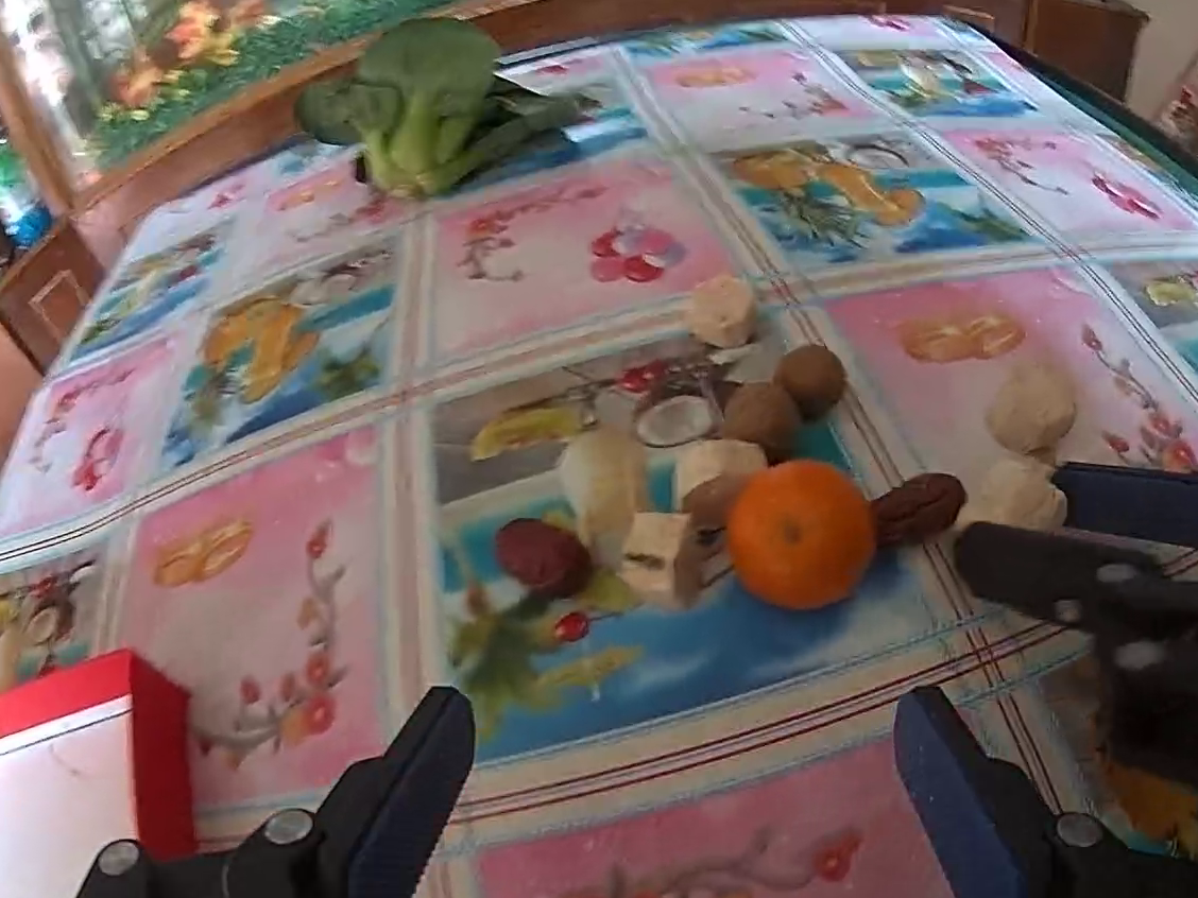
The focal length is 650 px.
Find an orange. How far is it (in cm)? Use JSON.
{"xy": [801, 533], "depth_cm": 14.2}
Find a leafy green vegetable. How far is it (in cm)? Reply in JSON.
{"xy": [418, 106], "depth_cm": 27.0}
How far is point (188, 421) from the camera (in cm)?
23.2
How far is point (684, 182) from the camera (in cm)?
28.6
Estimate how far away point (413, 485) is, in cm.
19.6
